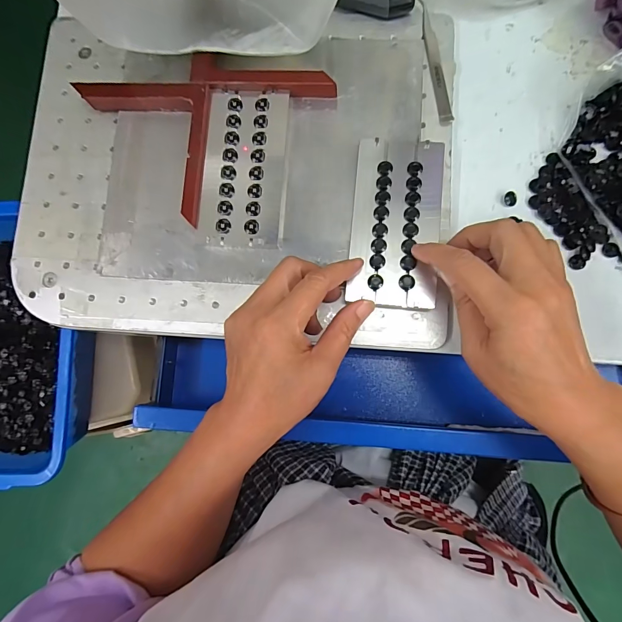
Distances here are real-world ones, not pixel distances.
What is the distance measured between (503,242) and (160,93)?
28.3cm

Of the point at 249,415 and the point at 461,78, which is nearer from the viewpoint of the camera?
the point at 249,415

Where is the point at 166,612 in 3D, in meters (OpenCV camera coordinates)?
(-0.073, 0.153, 0.187)

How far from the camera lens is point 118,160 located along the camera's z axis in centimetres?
30.6

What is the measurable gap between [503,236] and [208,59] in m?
0.259

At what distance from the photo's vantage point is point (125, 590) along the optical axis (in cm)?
23.0

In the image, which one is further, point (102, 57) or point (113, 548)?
point (102, 57)

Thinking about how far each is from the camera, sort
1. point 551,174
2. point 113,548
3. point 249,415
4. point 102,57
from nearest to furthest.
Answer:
1. point 249,415
2. point 113,548
3. point 551,174
4. point 102,57

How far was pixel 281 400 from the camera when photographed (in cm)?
22.1

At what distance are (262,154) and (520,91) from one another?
20.9cm

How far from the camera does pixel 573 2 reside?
0.296 m

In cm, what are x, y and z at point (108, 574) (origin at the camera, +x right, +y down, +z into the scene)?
(-13.0, 17.0, 23.8)

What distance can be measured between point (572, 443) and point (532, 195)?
0.178 m

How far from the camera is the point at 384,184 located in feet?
0.889

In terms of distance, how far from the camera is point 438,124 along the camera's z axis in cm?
28.6

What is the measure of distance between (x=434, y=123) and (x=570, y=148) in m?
0.101

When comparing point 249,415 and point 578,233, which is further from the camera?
point 578,233

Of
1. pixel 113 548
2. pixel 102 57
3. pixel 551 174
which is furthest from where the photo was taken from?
pixel 102 57

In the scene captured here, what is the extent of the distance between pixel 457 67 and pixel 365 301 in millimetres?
211

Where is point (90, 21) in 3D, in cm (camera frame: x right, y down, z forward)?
(-16.0, -21.0, 26.7)

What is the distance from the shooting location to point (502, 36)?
299 mm

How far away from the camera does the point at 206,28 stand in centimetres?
28.9

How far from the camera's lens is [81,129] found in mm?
316
